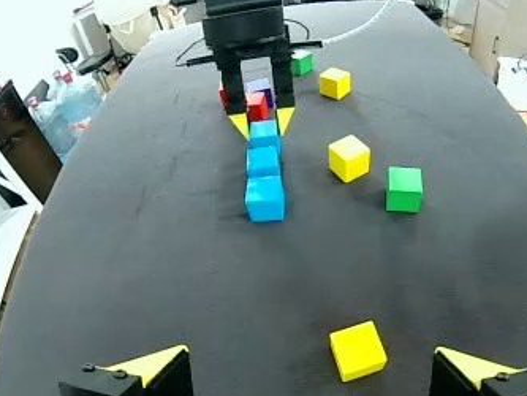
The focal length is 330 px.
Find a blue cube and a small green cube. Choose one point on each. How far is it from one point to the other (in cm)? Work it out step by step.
Blue cube: at (265, 190), depth ≈ 29.3 cm
Small green cube: at (405, 192), depth ≈ 28.1 cm
Offset across the image ≈ 12.4 cm
Depth offset = 29.3 - 28.1 = 1.2 cm
Distance = sqrt(offset across the image^2 + depth offset^2) = sqrt(12.4^2 + 1.2^2) = 12.5 cm
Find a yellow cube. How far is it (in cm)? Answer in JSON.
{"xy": [355, 346], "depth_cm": 20.8}
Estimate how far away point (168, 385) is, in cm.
8.8
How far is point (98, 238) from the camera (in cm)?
31.6
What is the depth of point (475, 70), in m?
0.46
